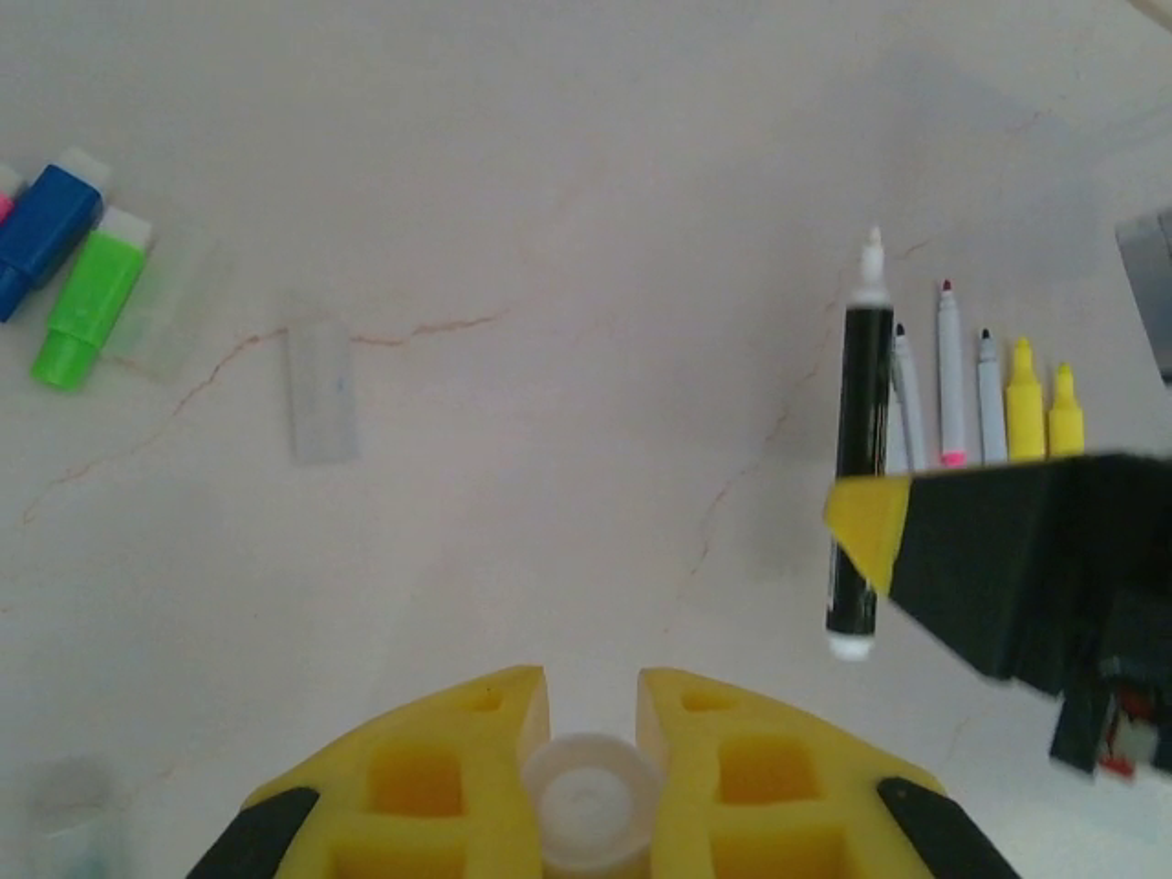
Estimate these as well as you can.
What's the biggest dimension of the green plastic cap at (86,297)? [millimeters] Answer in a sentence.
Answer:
The length of the green plastic cap at (86,297) is about 42 mm.
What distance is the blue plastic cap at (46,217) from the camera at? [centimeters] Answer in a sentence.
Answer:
Measured from the camera, the blue plastic cap at (46,217) is 15.3 cm away.
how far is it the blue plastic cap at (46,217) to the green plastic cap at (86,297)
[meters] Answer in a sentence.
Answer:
Measured point to point, the blue plastic cap at (46,217) and the green plastic cap at (86,297) are 0.018 m apart.
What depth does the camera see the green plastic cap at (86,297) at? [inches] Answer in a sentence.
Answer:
The green plastic cap at (86,297) appears at a camera distance of 6.2 in.
